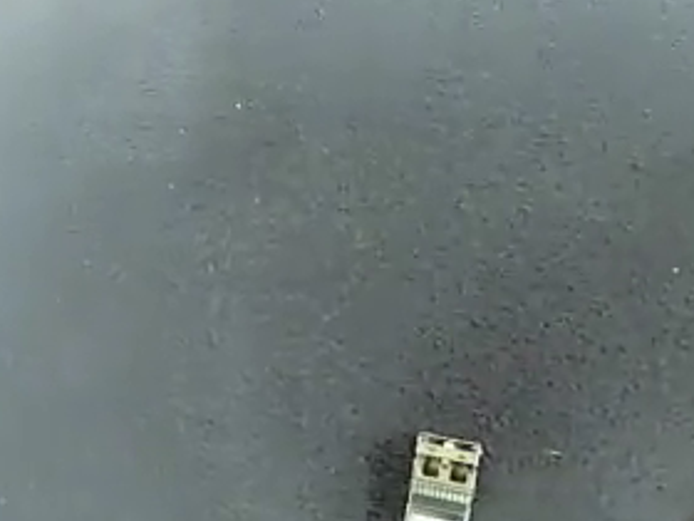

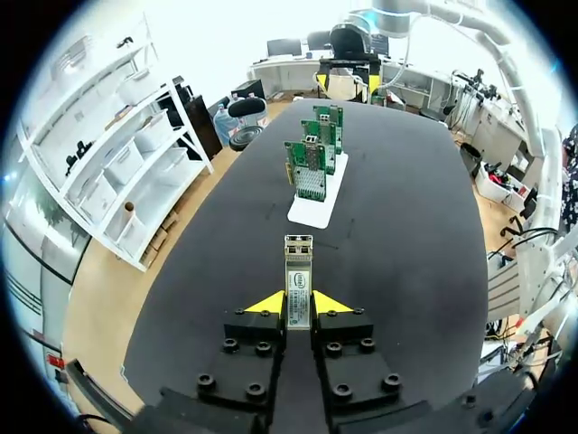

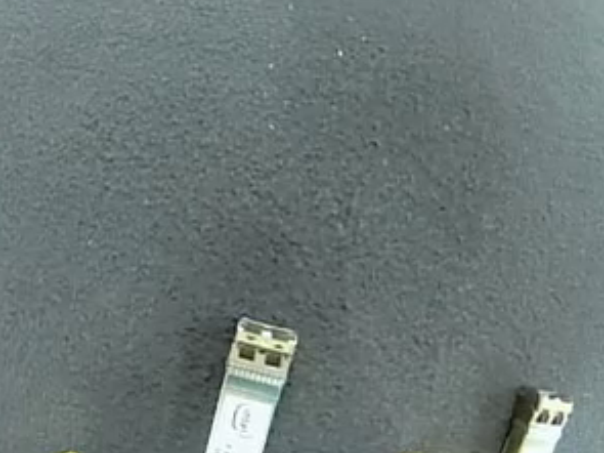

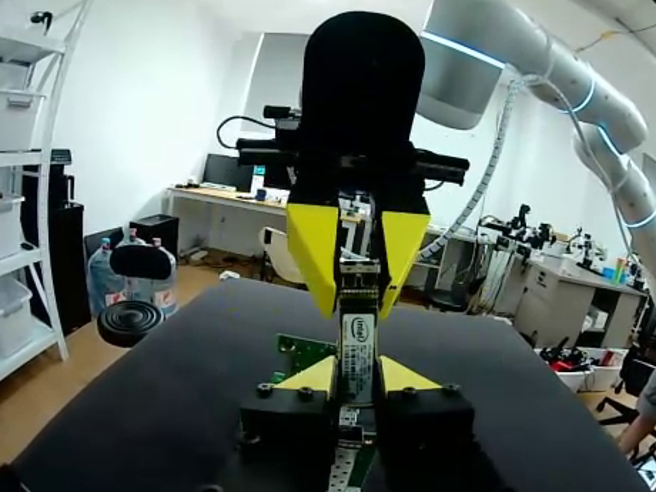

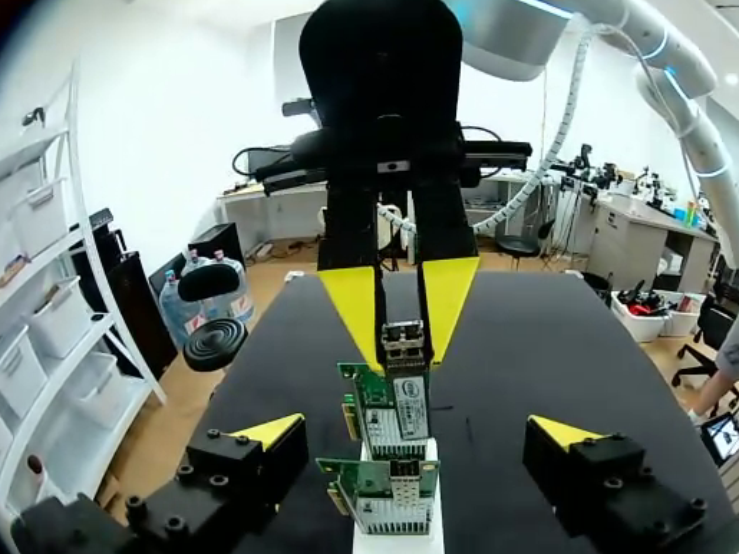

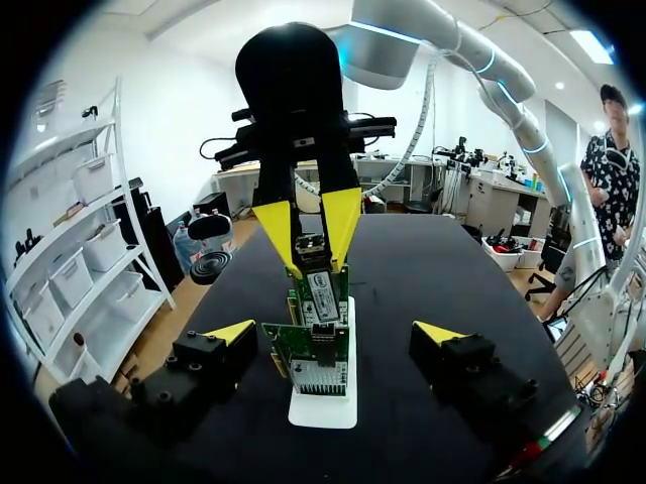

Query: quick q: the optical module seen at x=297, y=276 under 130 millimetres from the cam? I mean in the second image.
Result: yes
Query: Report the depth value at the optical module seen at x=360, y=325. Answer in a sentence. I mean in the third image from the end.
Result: The distance between the lens and the optical module seen at x=360, y=325 is 110 millimetres.
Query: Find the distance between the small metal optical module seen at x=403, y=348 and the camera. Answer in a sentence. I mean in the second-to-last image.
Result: The small metal optical module seen at x=403, y=348 sits 97 millimetres from the camera.
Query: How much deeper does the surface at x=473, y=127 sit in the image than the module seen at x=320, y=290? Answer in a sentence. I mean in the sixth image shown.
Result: From the camera, the surface at x=473, y=127 is more distant than the module seen at x=320, y=290 by 2166 millimetres.
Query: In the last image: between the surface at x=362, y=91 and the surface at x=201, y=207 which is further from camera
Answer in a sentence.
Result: Given the surface at x=362, y=91 and the surface at x=201, y=207, the farther one from the lens is the surface at x=362, y=91.
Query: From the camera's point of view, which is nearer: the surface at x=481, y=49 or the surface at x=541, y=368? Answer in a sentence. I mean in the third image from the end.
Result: Looking at the surface at x=481, y=49 and the surface at x=541, y=368, the camera sits closer to the surface at x=481, y=49.
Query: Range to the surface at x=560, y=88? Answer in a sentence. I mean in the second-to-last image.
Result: Seen from the camera, the surface at x=560, y=88 lies at a depth of 2130 millimetres.
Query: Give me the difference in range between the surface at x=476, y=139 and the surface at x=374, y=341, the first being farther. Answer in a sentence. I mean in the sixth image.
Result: Depth-wise, the surface at x=476, y=139 exceeds the surface at x=374, y=341 by 2058 millimetres.
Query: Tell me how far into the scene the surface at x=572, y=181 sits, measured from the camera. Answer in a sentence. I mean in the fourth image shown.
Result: The surface at x=572, y=181 has a depth from the camera of 2490 millimetres.
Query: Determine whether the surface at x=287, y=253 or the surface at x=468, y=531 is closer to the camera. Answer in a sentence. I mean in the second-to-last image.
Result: Of the two, the surface at x=287, y=253 and the surface at x=468, y=531, the one nearest the camera is the surface at x=468, y=531.
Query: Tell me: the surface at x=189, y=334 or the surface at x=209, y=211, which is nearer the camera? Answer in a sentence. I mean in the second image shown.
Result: Looking at the surface at x=189, y=334 and the surface at x=209, y=211, what sits nearer the lens is the surface at x=189, y=334.
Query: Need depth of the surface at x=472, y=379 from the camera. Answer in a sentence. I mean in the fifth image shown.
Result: The surface at x=472, y=379 has a depth from the camera of 365 millimetres.
